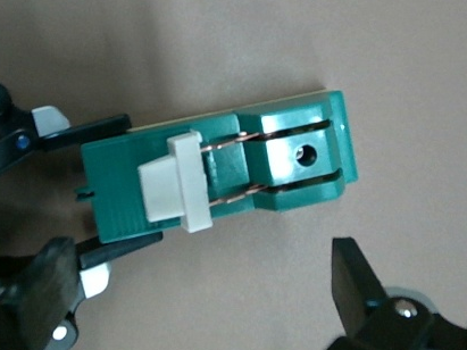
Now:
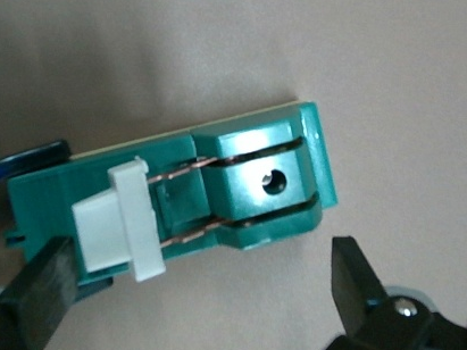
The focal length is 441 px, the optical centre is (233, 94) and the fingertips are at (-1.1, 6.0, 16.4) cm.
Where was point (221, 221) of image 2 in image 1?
[259, 187]
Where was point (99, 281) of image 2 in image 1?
[152, 234]
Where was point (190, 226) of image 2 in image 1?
[232, 190]
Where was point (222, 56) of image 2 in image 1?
[260, 48]
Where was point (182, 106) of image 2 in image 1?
[224, 90]
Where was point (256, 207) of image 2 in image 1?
[290, 176]
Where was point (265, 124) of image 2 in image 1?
[299, 107]
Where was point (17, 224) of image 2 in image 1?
[88, 182]
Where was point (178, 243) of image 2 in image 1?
[223, 204]
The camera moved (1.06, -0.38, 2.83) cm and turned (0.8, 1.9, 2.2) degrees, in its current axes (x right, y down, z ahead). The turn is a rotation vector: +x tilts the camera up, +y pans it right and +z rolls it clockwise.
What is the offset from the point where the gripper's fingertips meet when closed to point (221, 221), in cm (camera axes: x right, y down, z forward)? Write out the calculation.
Match in image 1: (259, 187)
Lens distortion: small
Without the rotation = (259, 187) rotated by (-0.8, -1.9, -2.2) degrees = (248, 193)
Disparity in y = 193 − 221 = -28 px
Pixels from centre = 193 − 94 = 99 px
Depth = (focal length × move down − pixels from centre × move ahead) ÷ disparity = (441 × (-0.38) − 99 × 2.83) ÷ (-28) = (-167.58 − 280.17) ÷ (-28) = -447.75 ÷ (-28) = 16.0 cm
Right of the camera = (x − centre x) × depth ÷ focal length = (221 − 233) × 16.0 ÷ 441 = -0.4 cm
Down from the camera = (y − centre y) × depth ÷ focal length = (221 − 94) × 16.0 ÷ 441 = 4.6 cm
Offset = (right, down, depth) − fingertips = (-0.4, 4.6, 16.0) − (-1.1, 6.0, 16.4) = (0.7, -1.4, -0.4) cm
Between the fingers? maybe
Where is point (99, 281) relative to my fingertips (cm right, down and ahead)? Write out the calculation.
Match in image 1: (152, 234)
Lens distortion: small
Without the rotation = (152, 234) rotated by (-0.8, -1.9, -2.2) degrees = (142, 245)
Disparity in x = 142 − 99 = 43 px
Pixels from centre = 142 − 233 = -91 px
Depth = (focal length × move right − pixels from centre × move ahead) ÷ disparity = (441 × 1.06 − (-91) × 2.83) ÷ 43 = (467.46 − (-257.53)) ÷ 43 = 724.99 ÷ 43 = 16.9 cm
Right of the camera = (x − centre x) × depth ÷ focal length = (99 − 233) × 16.9 ÷ 441 = -5.1 cm
Down from the camera = (y − centre y) × depth ÷ focal length = (281 − 94) × 16.9 ÷ 441 = 7.2 cm
Offset = (right, down, depth) − fingertips = (-5.1, 7.2, 16.9) − (-1.1, 6.0, 16.4) = (-4.0, 1.2, 0.5) cm
Between the fingers? maybe
